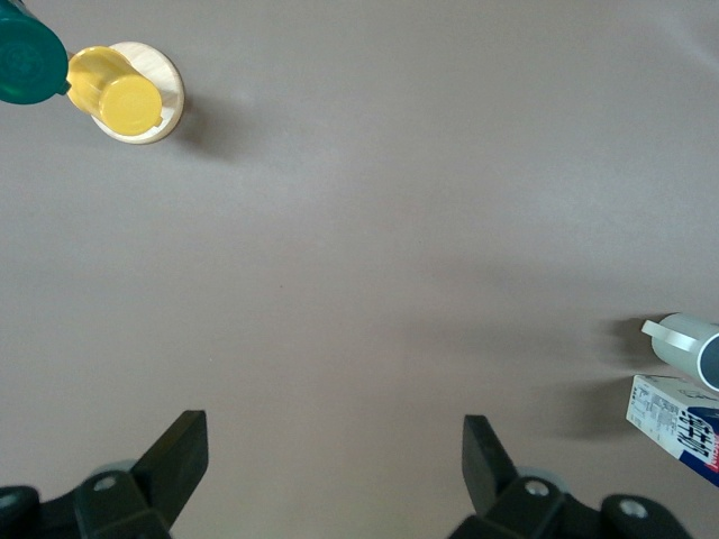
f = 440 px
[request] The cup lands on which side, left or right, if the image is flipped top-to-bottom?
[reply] left
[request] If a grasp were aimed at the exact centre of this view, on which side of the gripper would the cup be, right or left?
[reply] left
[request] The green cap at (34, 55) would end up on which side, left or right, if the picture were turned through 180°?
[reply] right
